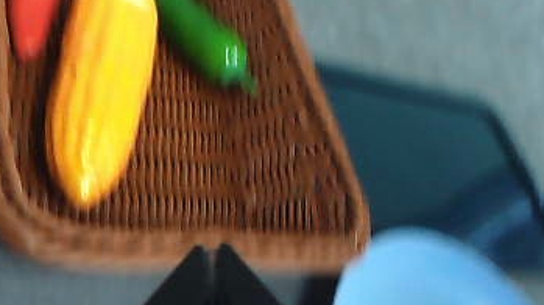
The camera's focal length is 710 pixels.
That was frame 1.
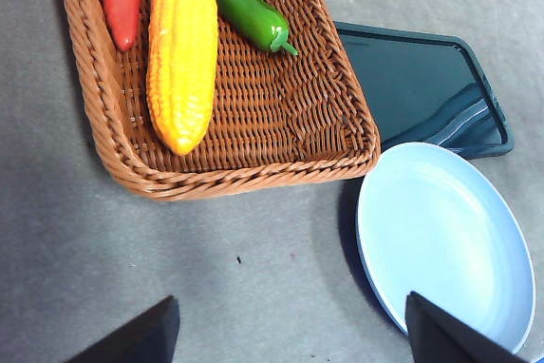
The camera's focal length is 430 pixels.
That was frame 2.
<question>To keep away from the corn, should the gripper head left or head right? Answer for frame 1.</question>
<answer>right</answer>
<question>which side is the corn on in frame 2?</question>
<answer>left</answer>
